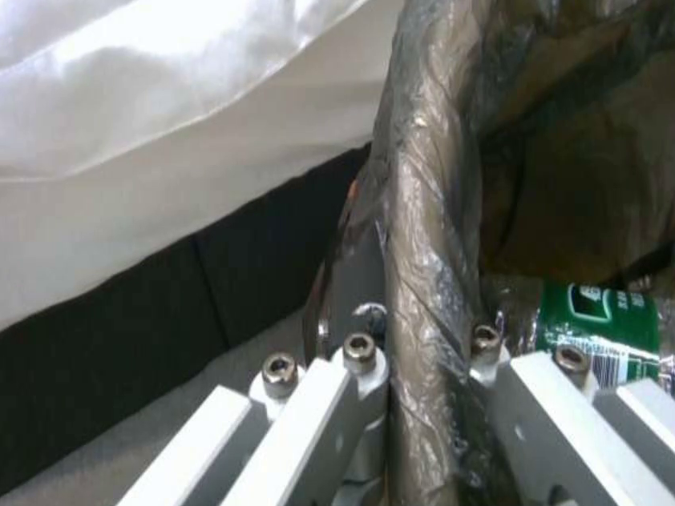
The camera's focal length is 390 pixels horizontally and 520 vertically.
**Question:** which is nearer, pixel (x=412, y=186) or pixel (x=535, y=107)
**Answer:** pixel (x=412, y=186)

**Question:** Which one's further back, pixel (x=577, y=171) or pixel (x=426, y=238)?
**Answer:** pixel (x=577, y=171)

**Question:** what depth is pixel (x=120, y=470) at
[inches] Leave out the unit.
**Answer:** 16.0

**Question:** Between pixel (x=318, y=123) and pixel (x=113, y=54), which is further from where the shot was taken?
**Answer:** pixel (x=318, y=123)

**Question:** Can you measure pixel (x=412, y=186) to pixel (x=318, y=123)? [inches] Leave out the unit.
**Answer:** 6.5

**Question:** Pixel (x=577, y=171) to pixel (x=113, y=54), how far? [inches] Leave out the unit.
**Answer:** 8.4

